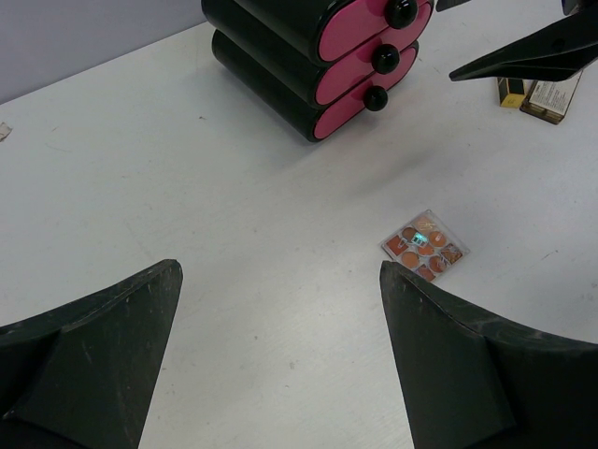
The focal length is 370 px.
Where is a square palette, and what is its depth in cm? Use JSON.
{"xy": [424, 245], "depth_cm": 40.3}
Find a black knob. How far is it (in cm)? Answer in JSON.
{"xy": [397, 16], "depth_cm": 33.7}
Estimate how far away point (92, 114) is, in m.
0.490
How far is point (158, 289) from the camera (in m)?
0.127
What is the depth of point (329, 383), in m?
0.352
